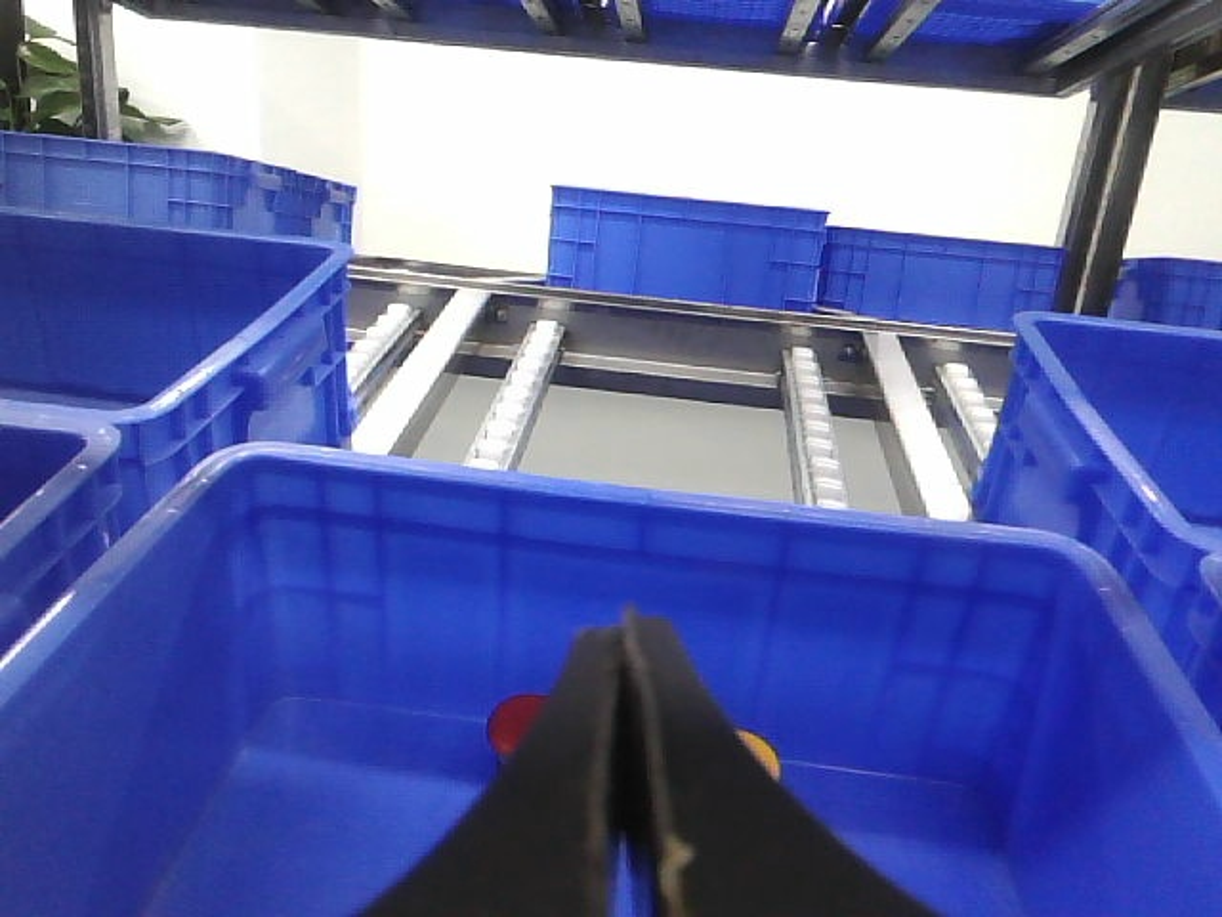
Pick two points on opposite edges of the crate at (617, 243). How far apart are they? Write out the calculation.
True span ~ 39.0 cm
Edge pixels: (551, 236), (817, 262)
Apparent span = sqrt((817 - 551)**2 + (262 - 236)**2) = 267 px
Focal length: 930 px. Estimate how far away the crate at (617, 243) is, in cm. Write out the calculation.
Depth = focal length * true span / apparent span = 930 * 39.0 / 267 = 135.8 cm
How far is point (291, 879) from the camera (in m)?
0.431
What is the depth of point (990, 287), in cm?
162.2
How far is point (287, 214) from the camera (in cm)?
166.6
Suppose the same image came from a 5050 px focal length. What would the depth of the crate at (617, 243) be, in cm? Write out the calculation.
Depth = focal length * true span / apparent span = 5050 * 39.0 / 267 = 737.6 cm
